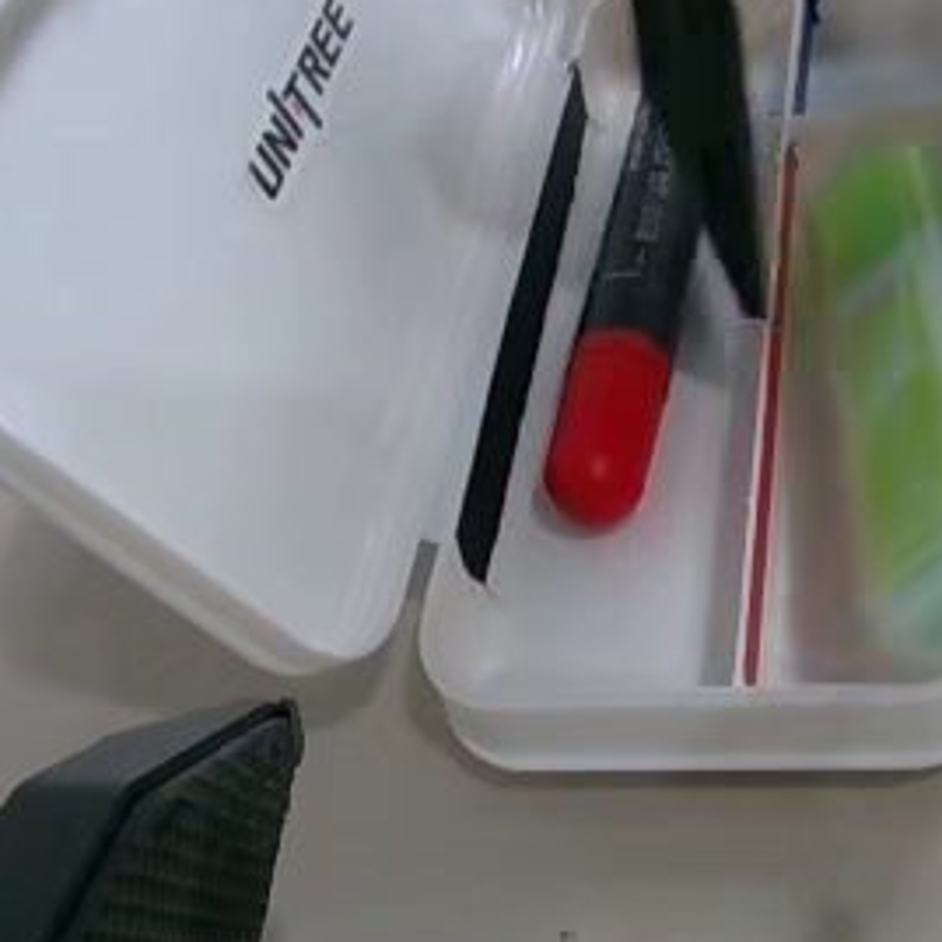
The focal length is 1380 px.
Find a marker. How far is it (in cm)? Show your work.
Pixel: (635, 309)
Opposite edges: (587, 307), (679, 330)
Size in pixels = √((679 − 587)² + (330 − 307)²) = 95 px
True size ≈ 1.6 cm
Distance from the camera = focal length × true size ÷ size in pixels = 1380 × 1.6 ÷ 95 = 23.2 cm
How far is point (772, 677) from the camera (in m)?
0.200
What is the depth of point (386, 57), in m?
0.251
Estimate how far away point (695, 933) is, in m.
0.179
